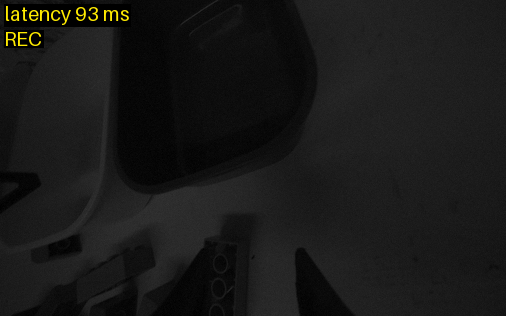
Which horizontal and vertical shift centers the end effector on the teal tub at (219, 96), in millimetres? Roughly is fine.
left by 34 millimetres, up by 54 millimetres
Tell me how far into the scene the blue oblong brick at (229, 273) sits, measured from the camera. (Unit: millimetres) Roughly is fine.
139 millimetres
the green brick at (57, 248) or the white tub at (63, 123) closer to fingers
the green brick
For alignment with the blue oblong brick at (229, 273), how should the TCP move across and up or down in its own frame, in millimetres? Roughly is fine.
left by 16 millimetres, down by 53 millimetres
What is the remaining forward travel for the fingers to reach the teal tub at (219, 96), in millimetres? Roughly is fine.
141 millimetres
